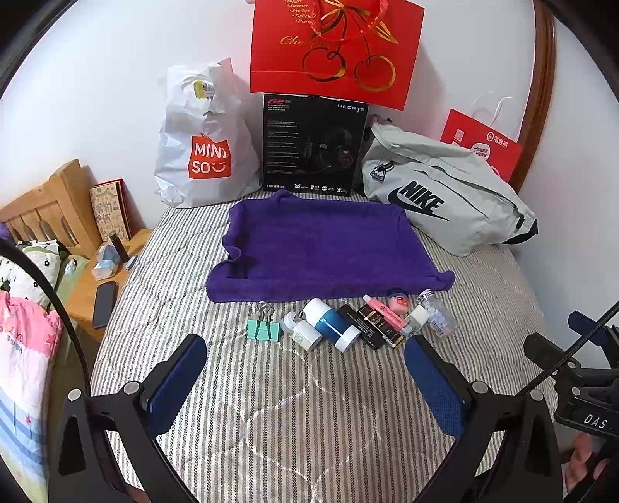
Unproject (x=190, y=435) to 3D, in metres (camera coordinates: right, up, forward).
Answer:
(-0.134, -0.192, 0.200)

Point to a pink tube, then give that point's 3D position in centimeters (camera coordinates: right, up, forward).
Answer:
(387,313), at (11.7, -6.6, 32.5)

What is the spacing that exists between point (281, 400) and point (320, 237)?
28.6 cm

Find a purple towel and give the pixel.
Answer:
(325, 248)

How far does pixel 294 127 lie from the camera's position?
41.8cm

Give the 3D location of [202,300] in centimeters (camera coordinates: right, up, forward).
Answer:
(-15.4, -4.7, 33.0)

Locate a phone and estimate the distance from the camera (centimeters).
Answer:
(105, 304), 45.6 centimeters

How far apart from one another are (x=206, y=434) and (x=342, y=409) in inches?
6.35

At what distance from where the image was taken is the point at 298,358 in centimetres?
28.5

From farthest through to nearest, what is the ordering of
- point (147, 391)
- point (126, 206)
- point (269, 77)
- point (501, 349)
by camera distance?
point (126, 206), point (269, 77), point (501, 349), point (147, 391)

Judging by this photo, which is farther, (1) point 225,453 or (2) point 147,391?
(1) point 225,453

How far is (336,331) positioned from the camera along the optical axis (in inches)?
11.12

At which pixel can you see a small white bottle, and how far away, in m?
(304,333), 0.283 m

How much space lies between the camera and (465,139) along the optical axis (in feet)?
1.319

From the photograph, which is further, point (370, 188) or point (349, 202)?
point (370, 188)

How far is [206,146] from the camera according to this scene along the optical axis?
0.367 m

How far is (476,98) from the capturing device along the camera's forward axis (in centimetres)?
39.1

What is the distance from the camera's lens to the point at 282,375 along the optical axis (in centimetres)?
26.6

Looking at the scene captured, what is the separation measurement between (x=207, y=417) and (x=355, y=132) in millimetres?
544

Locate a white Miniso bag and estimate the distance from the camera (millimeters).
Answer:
(201,147), 370 millimeters

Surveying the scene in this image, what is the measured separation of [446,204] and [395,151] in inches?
5.81

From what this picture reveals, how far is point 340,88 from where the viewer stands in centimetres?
35.3

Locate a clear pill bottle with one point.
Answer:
(439,319)
